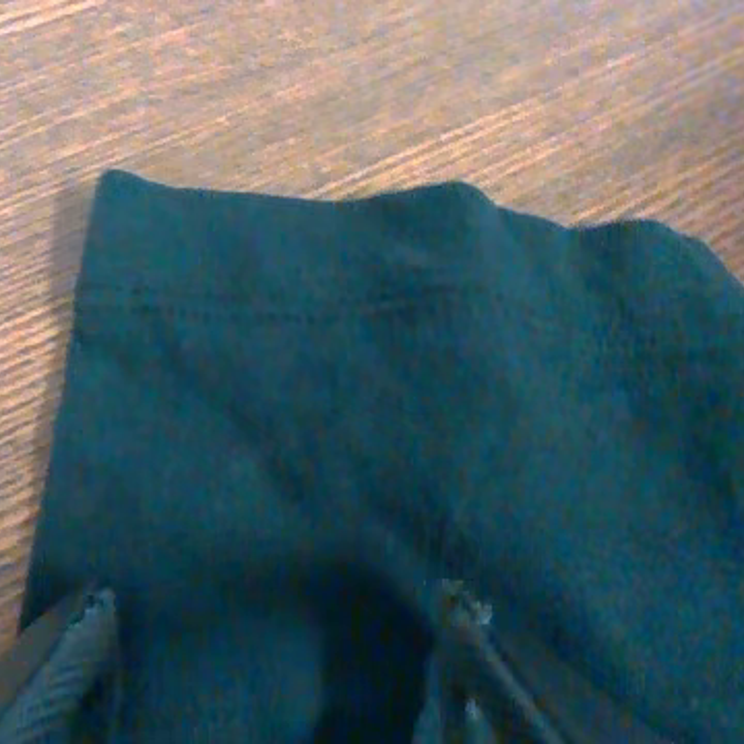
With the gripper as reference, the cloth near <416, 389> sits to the right.
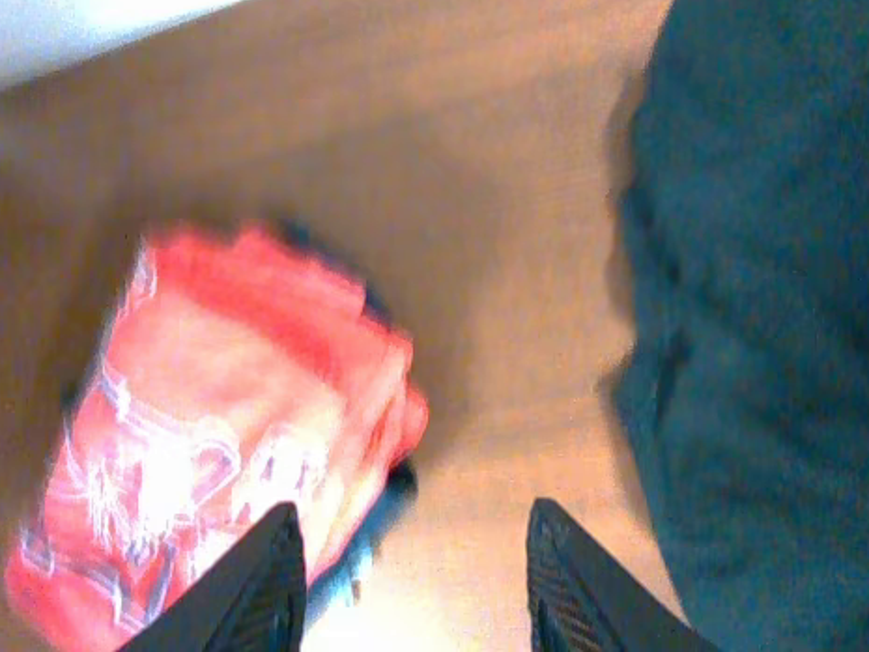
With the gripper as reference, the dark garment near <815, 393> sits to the right.
